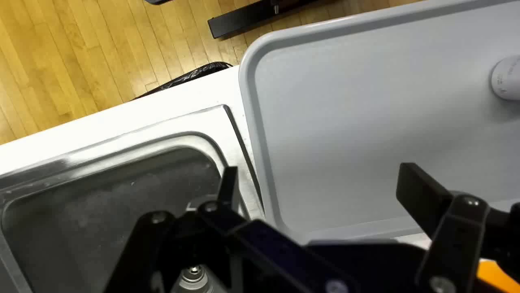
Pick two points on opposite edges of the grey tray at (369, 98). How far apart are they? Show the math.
Actual size ≈ 33.9 cm
Opposite edges: (253, 150), (502, 100)
Size in the image = √((502 − 253)² + (150 − 100)²) = 254 px
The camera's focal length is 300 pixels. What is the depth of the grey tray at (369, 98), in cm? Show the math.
Distance = focal length × actual size / size in the image = 300 × 33.9 / 254 = 40.0 cm
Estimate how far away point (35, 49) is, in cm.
127.7
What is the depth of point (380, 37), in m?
0.385
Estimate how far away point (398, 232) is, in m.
0.420
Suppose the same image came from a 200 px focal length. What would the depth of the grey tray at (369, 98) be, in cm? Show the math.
Distance = focal length × actual size / size in the image = 200 × 33.9 / 254 = 26.7 cm
